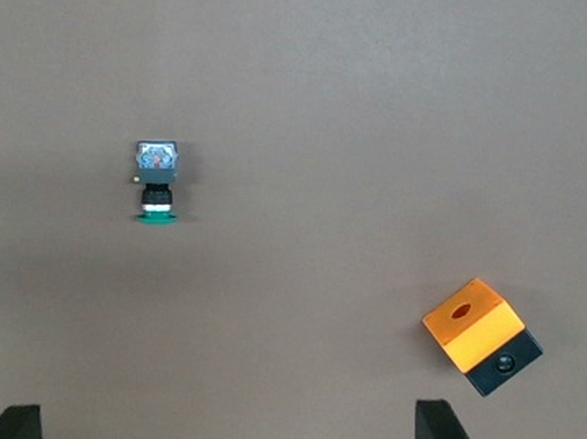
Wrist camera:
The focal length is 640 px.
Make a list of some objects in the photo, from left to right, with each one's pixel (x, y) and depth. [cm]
1. small teal electronic component: [156, 161]; 58.7 cm
2. orange and black block: [477, 328]; 57.5 cm

